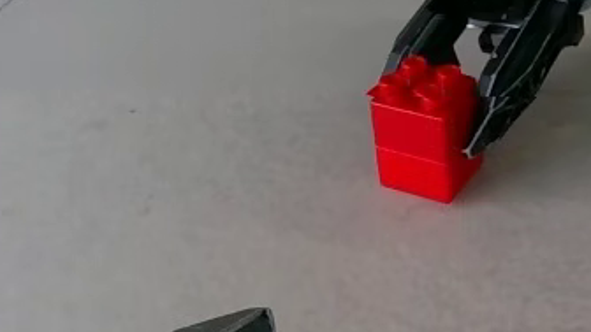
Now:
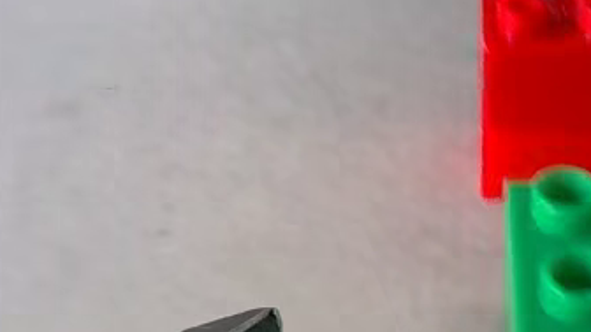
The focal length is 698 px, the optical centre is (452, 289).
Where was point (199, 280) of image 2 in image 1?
[168, 247]
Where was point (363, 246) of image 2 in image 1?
[263, 236]
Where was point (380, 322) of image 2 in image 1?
[261, 279]
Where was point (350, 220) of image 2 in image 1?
[261, 219]
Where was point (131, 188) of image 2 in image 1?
[137, 187]
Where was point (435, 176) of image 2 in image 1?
[318, 196]
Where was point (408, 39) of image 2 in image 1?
[332, 96]
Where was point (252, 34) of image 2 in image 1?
[231, 82]
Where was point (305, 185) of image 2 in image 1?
[240, 195]
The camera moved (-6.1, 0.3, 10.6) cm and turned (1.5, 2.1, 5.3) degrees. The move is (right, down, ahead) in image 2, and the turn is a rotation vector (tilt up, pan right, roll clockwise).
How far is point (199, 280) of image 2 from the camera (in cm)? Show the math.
Same point in image 1: (168, 247)
Lens distortion: small
Without the rotation = (168, 247) rotated by (-1.5, -2.1, -5.3) degrees = (136, 293)
Parallax in x = 136 - 199 = -63 px
Pixels from centre = 136 - 452 = -316 px
Depth = (focal length * move right - pixels from centre * move ahead) / parallax = (698 * (-6.1) - (-316) * 10.6) / (-63) = (-4257.8 - (-3349.6)) / (-63) = -908.2 / (-63) = 14.4 cm
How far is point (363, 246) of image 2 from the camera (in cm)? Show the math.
Same point in image 1: (263, 236)
Lens distortion: small
Without the rotation = (263, 236) rotated by (-1.5, -2.1, -5.3) degrees = (232, 273)
Parallax in x = 232 - 363 = -131 px
Pixels from centre = 232 - 452 = -220 px
Depth = (focal length * move right - pixels from centre * move ahead) / parallax = (698 * (-6.1) - (-220) * 10.6) / (-131) = (-4257.8 - (-2332)) / (-131) = -1925.8 / (-131) = 14.7 cm
